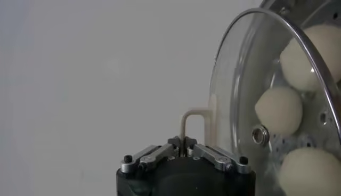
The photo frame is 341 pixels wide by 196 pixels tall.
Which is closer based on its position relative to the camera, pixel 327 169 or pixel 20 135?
pixel 327 169

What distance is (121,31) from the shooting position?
1.805 feet

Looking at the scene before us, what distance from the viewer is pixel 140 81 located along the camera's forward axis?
54.8 centimetres

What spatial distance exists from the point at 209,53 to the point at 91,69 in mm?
379

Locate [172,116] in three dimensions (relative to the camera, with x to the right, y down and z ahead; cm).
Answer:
(0.5, 5.3, 54.9)

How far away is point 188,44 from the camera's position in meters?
0.558

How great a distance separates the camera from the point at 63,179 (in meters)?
0.552

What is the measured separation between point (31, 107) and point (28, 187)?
0.839 feet

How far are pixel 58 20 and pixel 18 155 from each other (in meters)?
0.454

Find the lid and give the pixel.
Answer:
(239, 80)

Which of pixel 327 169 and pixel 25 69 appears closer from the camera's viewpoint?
pixel 327 169

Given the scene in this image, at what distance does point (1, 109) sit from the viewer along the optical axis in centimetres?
56.0

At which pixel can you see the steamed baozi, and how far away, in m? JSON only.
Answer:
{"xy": [278, 110], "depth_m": 0.244}

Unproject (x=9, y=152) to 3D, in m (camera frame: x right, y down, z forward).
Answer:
(-0.525, 0.174, 0.562)

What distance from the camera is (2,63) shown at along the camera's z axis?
546 millimetres

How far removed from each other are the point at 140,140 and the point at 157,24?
1.206 ft

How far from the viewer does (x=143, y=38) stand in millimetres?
552

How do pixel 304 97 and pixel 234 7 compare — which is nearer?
pixel 304 97

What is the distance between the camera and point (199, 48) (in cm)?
56.0
